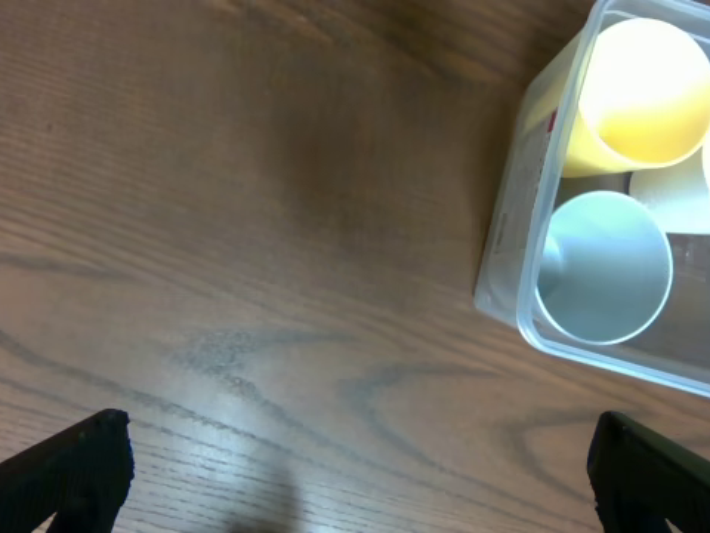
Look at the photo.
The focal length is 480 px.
To reach the yellow cup, the hand has to go right.
Along the tool axis, the yellow cup sits beyond the tool tip by 21 centimeters.
Seen from the wrist camera, the yellow cup sits off the gripper axis vertically, at 4 centimeters up.
